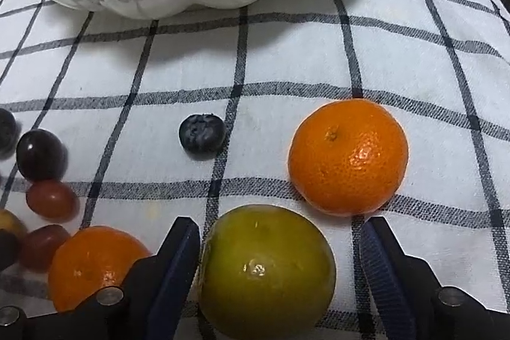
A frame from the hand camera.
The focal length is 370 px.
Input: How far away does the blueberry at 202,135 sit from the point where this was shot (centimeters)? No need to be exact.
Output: around 16 centimeters
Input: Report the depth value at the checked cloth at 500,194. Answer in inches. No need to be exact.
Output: around 5 inches
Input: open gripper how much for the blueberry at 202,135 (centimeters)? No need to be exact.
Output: around 2 centimeters
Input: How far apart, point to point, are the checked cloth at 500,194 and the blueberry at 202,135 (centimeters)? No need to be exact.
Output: around 13 centimeters
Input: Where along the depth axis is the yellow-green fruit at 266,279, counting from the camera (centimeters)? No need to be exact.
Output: around 10 centimeters
